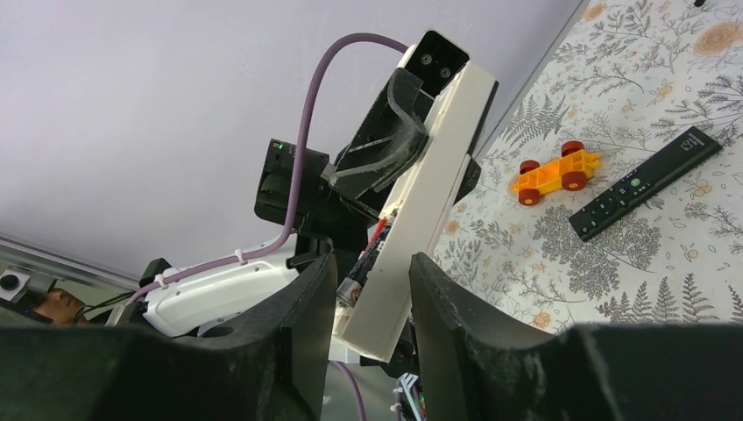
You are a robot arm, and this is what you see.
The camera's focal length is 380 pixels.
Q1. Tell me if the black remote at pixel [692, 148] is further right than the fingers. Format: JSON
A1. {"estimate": true}

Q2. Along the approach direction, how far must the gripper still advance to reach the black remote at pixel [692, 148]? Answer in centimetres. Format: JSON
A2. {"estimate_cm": 20.3}

